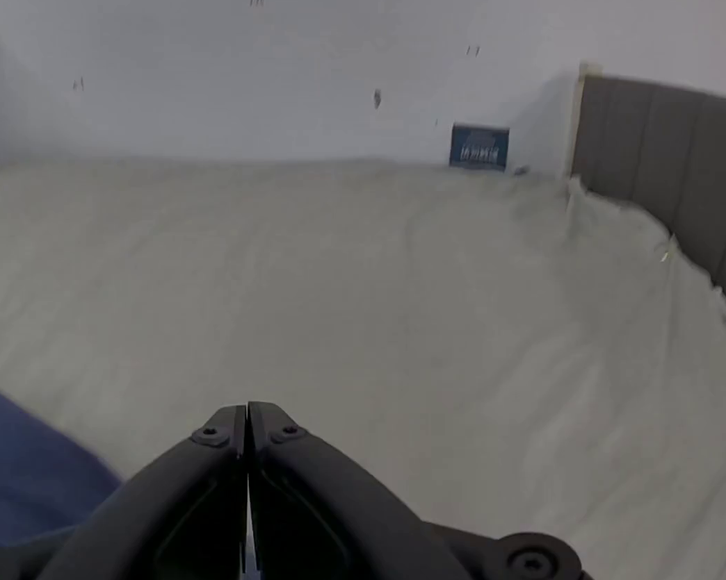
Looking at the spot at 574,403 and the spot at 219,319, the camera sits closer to the spot at 574,403.
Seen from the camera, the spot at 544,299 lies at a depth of 48 cm.
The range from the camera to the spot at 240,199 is 71 cm.
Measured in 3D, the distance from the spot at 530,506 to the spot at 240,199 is 67 cm.
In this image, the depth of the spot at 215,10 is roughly 87 cm.
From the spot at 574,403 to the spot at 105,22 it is 144 cm.
